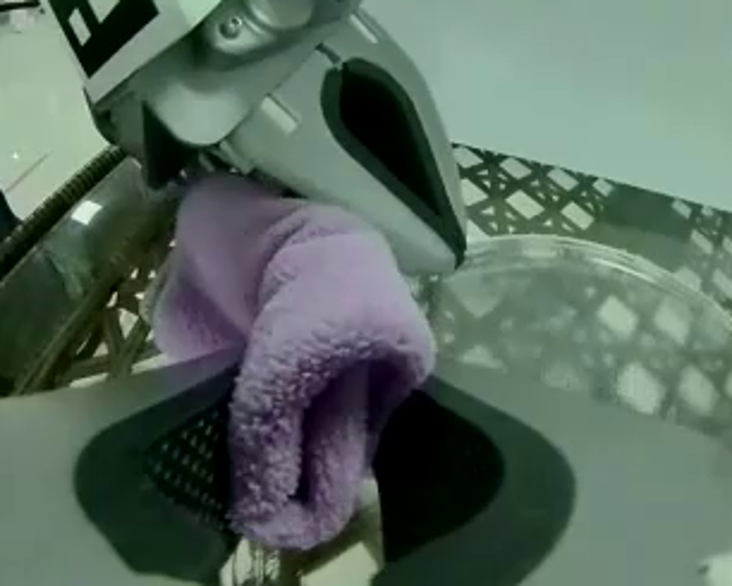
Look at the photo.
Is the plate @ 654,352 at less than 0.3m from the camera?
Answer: Yes
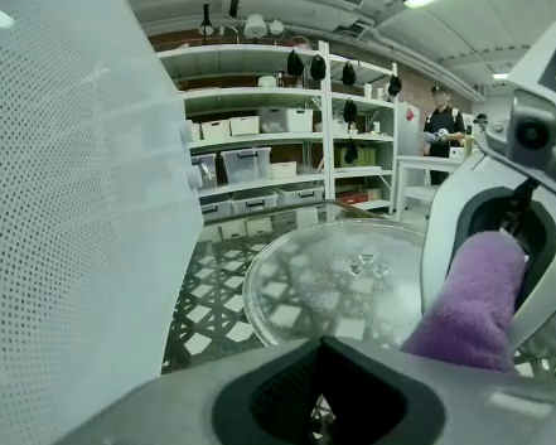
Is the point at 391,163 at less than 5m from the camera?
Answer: Yes
